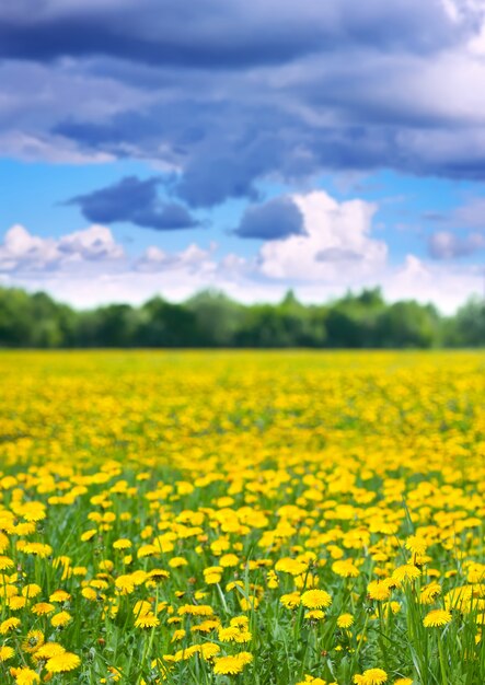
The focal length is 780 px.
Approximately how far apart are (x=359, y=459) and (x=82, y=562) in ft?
15.1

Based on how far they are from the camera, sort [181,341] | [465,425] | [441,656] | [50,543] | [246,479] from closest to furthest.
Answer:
[441,656] → [50,543] → [246,479] → [465,425] → [181,341]

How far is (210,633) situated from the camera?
10.7 ft

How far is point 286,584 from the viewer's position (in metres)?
4.10

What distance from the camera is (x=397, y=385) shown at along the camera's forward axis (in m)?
17.4

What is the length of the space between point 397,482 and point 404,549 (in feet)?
7.81

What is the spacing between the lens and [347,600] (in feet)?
12.2

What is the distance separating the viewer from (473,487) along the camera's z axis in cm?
736

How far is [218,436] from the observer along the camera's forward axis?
11484mm

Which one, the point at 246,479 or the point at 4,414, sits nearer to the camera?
the point at 246,479

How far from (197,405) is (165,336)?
195 feet

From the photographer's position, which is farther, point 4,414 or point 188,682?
point 4,414

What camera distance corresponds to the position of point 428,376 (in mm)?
19547

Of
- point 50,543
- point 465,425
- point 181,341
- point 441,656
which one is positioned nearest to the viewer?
point 441,656

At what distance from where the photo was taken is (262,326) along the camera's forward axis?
3019 inches

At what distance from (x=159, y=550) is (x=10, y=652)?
1.55 m

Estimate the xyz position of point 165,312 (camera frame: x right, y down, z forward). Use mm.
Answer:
(-7583, -2979, 77062)

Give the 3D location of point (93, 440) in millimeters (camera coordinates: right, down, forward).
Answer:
(-1957, 1288, 10234)

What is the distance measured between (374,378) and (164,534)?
616 inches

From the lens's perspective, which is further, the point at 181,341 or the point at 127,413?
the point at 181,341

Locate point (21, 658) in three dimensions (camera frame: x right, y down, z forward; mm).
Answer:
(-862, 1232, 3037)

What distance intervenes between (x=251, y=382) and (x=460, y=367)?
798cm

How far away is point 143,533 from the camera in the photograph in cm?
477
